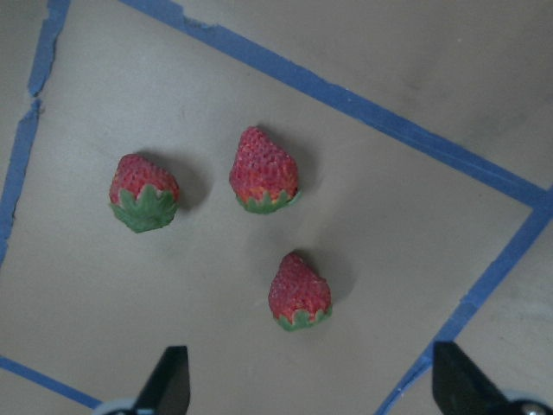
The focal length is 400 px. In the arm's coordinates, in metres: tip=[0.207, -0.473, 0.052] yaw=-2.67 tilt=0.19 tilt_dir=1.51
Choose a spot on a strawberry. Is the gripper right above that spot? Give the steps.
Strawberry: at (144, 189)
Spot straight below the gripper: (310, 318)
Gap right in the image ~ -0.072 m
Gap up in the image ~ 0.061 m
Image right, in the arm's axes = (cos(yaw), sin(yaw)) = (cos(-2.67), sin(-2.67)) = (-0.891, -0.454)
Image up, in the arm's axes = (-sin(yaw), cos(yaw)) = (0.454, -0.891)
Move = gap right * image right + gap up * image up = -0.072 * (-0.891, -0.454) + 0.061 * (0.454, -0.891) = (0.092, -0.022) m
Goal = tip + move = (0.207, -0.473) + (0.092, -0.022) = (0.299, -0.495) m
Length of the move = sqrt(0.092**2 + (-0.022)**2) = 0.095 m
Lined up (within 0.02 m)? 0.095 >= 0.02, so no
